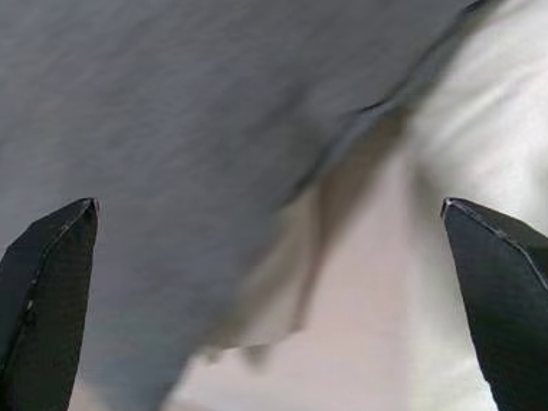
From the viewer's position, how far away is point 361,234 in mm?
327

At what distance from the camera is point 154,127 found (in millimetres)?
183

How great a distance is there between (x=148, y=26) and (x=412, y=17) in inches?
3.46

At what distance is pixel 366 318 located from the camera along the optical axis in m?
0.32

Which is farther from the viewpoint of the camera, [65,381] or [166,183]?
[166,183]

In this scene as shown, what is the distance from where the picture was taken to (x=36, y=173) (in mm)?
196

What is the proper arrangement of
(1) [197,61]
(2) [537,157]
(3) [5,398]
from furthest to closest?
(2) [537,157], (1) [197,61], (3) [5,398]

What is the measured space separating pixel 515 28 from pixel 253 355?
0.24 m

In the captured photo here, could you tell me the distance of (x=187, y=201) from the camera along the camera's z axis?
19.7 cm

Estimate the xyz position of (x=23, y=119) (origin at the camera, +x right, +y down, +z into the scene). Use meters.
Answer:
(-0.085, -0.029, 0.188)

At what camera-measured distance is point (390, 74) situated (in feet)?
0.66

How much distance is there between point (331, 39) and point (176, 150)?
0.200 ft

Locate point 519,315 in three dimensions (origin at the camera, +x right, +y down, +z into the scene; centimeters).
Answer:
(3.6, 1.6, 9.2)

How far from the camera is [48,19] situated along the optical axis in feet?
0.56

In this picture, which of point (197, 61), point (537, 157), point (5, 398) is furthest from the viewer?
point (537, 157)

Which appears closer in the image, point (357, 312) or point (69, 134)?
point (69, 134)

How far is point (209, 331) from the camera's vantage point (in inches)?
9.36

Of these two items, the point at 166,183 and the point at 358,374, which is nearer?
the point at 166,183

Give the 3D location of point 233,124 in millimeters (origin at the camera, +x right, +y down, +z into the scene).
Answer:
(-13, -26, 185)

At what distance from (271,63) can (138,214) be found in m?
0.07

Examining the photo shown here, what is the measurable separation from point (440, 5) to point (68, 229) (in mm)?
155

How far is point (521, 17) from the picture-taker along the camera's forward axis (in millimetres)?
247

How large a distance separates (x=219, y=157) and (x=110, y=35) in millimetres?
52
